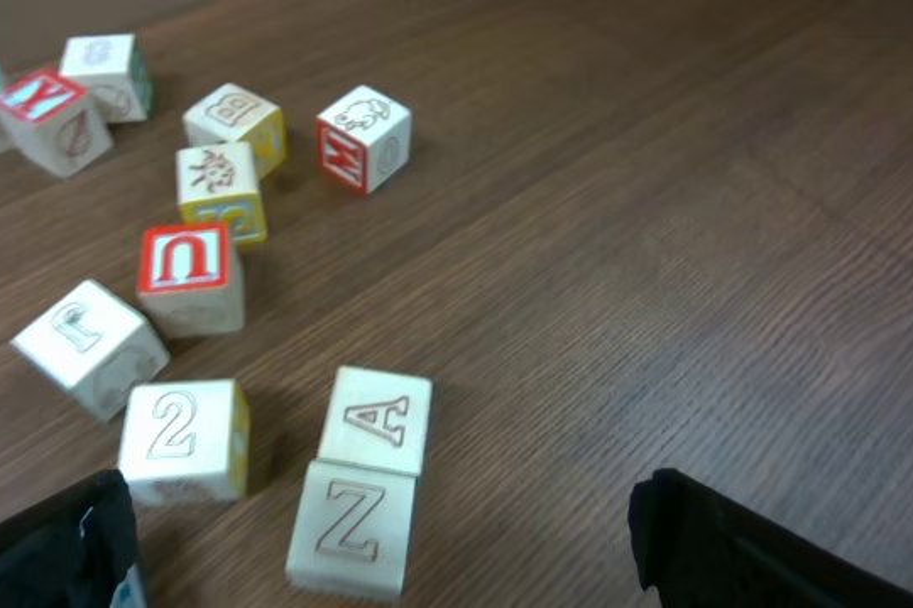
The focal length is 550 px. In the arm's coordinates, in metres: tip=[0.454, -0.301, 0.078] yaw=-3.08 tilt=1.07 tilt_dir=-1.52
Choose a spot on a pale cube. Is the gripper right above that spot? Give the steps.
Pale cube: pixel (354, 514)
Spot straight below the gripper: (383, 559)
Offset right in the picture ≈ -0.008 m
Offset up in the picture ≈ 0.012 m
Picture right, in the arm's axes = (cos(yaw), sin(yaw)) = (cos(-3.08), sin(-3.08)) = (-0.998, -0.062)
Picture up, in the arm's axes = (-sin(yaw), cos(yaw)) = (0.062, -0.998)
Move = offset right * picture right + offset up * picture up = -0.008 * (-0.998, -0.062) + 0.012 * (0.062, -0.998) = (0.009, -0.011) m
Goal = tip + move = (0.454, -0.301) + (0.009, -0.011) = (0.463, -0.312) m
Length of the move = sqrt(0.009^2 + (-0.011)^2) = 0.014 m
Lined up (within 0.02 m)? 0.014 < 0.02, so yes
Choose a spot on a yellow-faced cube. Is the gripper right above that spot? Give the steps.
Yellow-faced cube: pixel (218, 196)
Spot straight below the gripper: (383, 559)
Offset right in the picture ≈ -0.065 m
Offset up in the picture ≈ 0.128 m
Picture right, in the arm's axes = (cos(yaw), sin(yaw)) = (cos(-3.08), sin(-3.08)) = (-0.998, -0.062)
Picture up, in the arm's axes = (-sin(yaw), cos(yaw)) = (0.062, -0.998)
Move = offset right * picture right + offset up * picture up = -0.065 * (-0.998, -0.062) + 0.128 * (0.062, -0.998) = (0.073, -0.124) m
Goal = tip + move = (0.454, -0.301) + (0.073, -0.124) = (0.527, -0.425) m
Length of the move = sqrt(0.073^2 + (-0.124)^2) = 0.144 m
Lined up (within 0.02 m)? 0.144 >= 0.02, so no
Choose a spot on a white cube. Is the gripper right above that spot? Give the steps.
White cube: pixel (92, 343)
Spot straight below the gripper: (383, 559)
Offset right in the picture ≈ -0.092 m
Offset up in the picture ≈ 0.062 m
Picture right, in the arm's axes = (cos(yaw), sin(yaw)) = (cos(-3.08), sin(-3.08)) = (-0.998, -0.062)
Picture up, in the arm's axes = (-sin(yaw), cos(yaw)) = (0.062, -0.998)
Move = offset right * picture right + offset up * picture up = -0.092 * (-0.998, -0.062) + 0.062 * (0.062, -0.998) = (0.096, -0.056) m
Goal = tip + move = (0.454, -0.301) + (0.096, -0.056) = (0.550, -0.357) m
Length of the move = sqrt(0.096^2 + (-0.056)^2) = 0.111 m
Lined up (within 0.02 m)? 0.111 >= 0.02, so no
